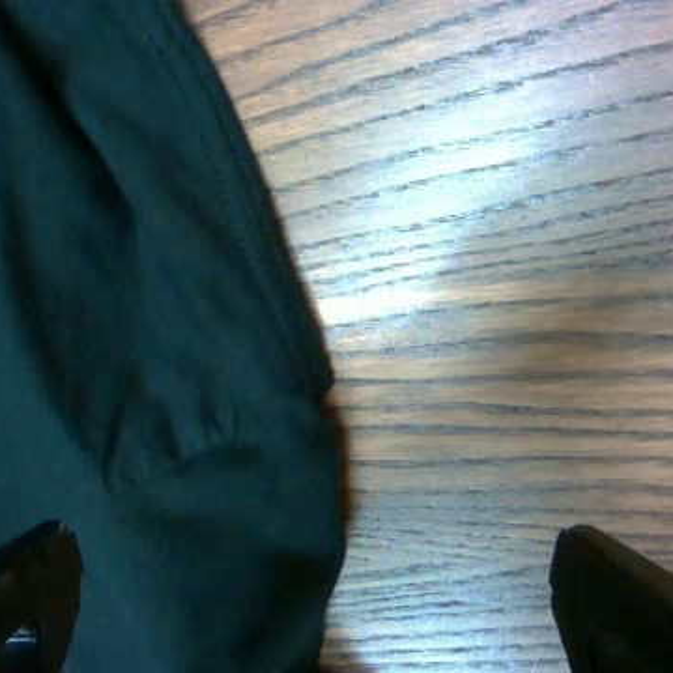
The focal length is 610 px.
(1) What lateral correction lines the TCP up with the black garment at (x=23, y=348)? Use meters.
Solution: Estimate: 0.085 meters to the left.
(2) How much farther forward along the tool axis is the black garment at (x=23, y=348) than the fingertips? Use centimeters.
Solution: The black garment at (x=23, y=348) is 8.6 centimeters ahead.
